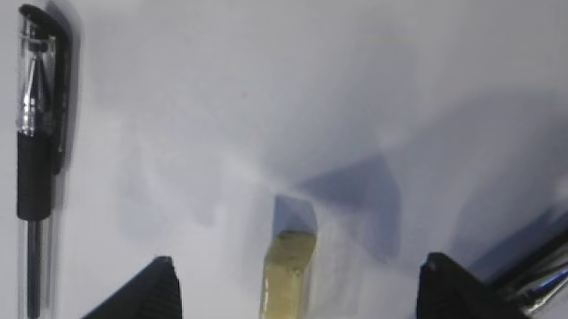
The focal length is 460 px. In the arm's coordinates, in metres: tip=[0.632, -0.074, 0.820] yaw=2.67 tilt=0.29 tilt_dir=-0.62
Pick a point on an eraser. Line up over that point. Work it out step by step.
Eraser: at (283, 306)
Spot straight below the gripper: (298, 261)
Error right in the picture ≈ -0.004 m
Error up in the picture ≈ -0.012 m
Picture right, in the arm's axes = (cos(yaw), sin(yaw)) = (cos(2.67), sin(2.67)) = (-0.891, 0.454)
Picture up, in the arm's axes = (-sin(yaw), cos(yaw)) = (-0.454, -0.891)
Move = error right × picture right + error up × picture up = -0.004 × (-0.891, 0.454) + (-0.012) × (-0.454, -0.891) = (0.009, 0.009) m
Goal = tip + move = (0.632, -0.074) + (0.009, 0.009) = (0.641, -0.065) m
Distance to move = √(0.009² + 0.009²) = 0.013 m
Lined up before the move (within 0.02 m)? 0.013 < 0.02, so yes
